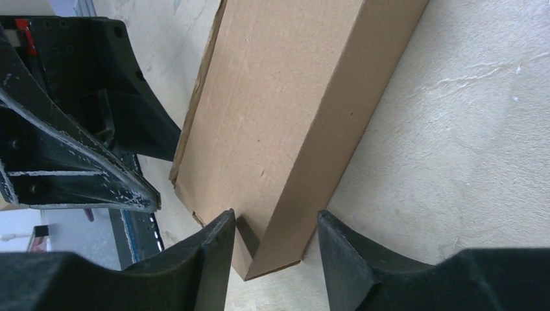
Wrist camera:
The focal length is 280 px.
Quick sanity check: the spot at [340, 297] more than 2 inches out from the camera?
Yep
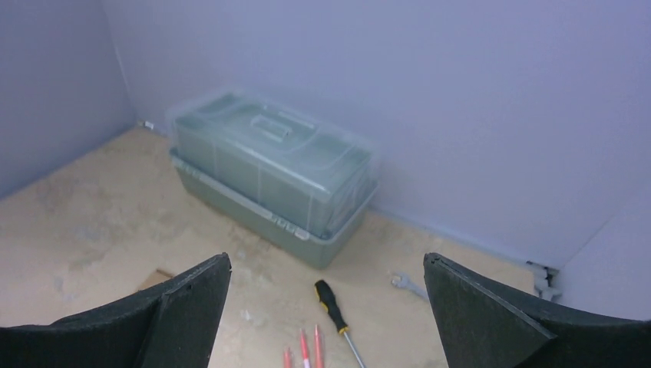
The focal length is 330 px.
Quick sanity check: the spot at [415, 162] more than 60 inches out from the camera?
Nope
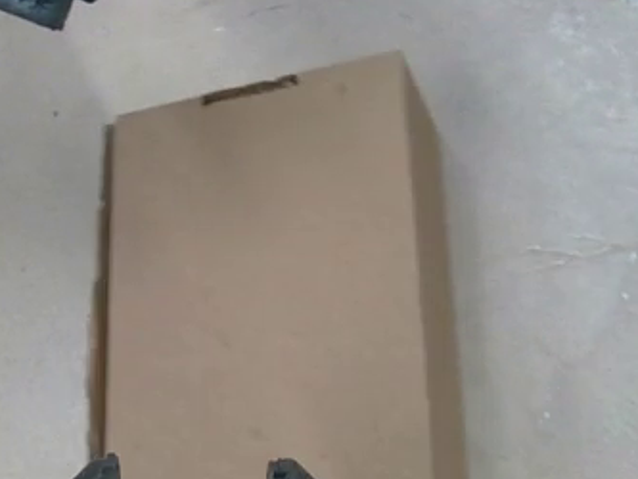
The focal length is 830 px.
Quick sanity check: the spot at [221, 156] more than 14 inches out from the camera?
Nope
